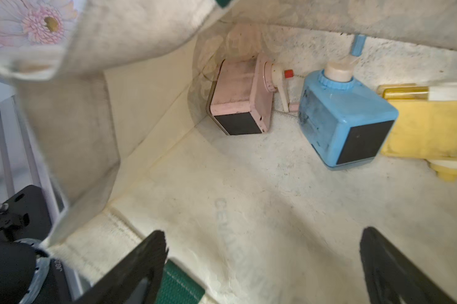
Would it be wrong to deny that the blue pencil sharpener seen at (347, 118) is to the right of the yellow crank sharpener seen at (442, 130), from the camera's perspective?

no

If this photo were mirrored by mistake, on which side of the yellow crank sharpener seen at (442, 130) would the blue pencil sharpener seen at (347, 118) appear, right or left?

right

